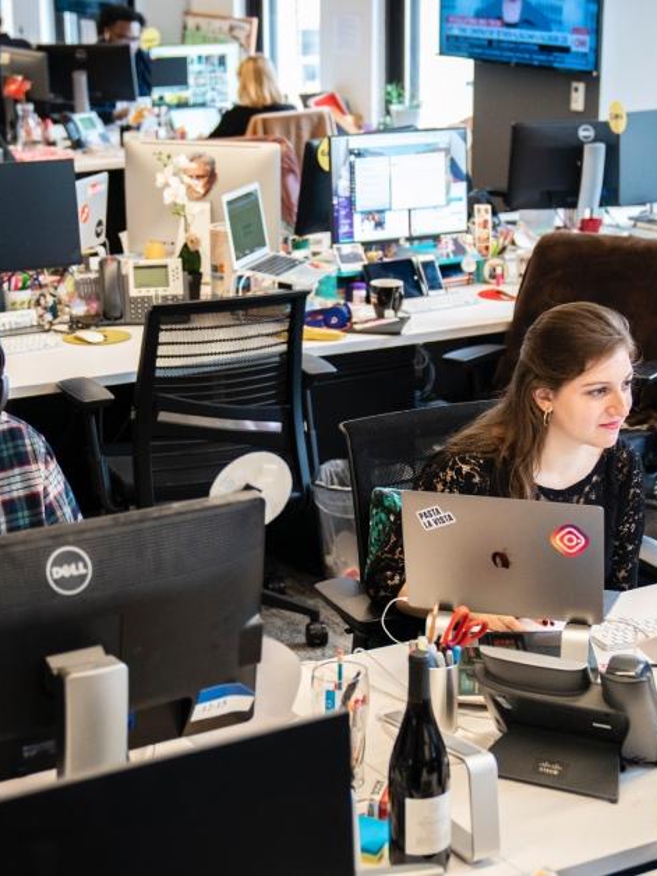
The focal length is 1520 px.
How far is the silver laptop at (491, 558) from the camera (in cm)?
219.5
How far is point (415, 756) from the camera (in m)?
1.79
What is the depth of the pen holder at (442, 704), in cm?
205.1
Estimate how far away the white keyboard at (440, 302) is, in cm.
471.1
